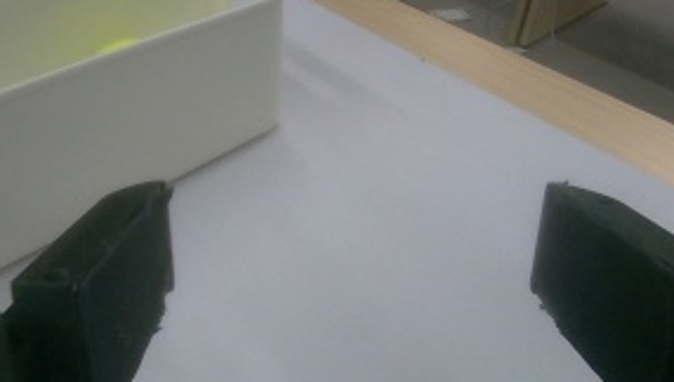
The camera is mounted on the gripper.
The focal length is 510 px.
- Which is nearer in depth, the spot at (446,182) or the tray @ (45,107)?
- Closer: the tray @ (45,107)
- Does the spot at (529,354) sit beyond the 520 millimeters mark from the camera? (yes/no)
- No
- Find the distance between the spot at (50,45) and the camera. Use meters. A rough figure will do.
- It's roughly 0.28 meters from the lens.
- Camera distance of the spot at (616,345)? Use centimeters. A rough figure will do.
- 8 centimeters, roughly.
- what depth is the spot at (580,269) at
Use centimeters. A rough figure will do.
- The depth is 9 centimeters.
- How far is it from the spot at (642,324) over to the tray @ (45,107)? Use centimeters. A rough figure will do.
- 22 centimeters
